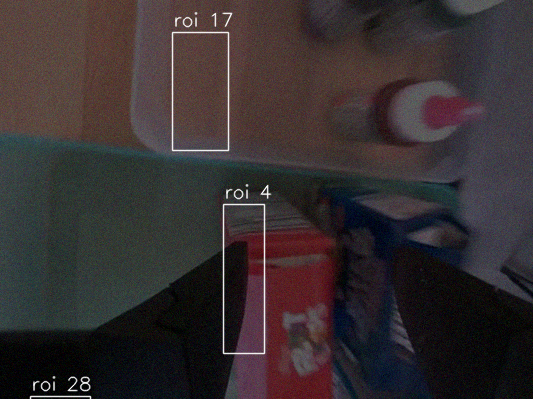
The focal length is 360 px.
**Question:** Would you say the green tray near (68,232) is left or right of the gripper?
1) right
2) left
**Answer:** 2)

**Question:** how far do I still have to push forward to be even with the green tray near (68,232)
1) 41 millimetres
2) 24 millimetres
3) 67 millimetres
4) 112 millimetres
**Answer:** 4)

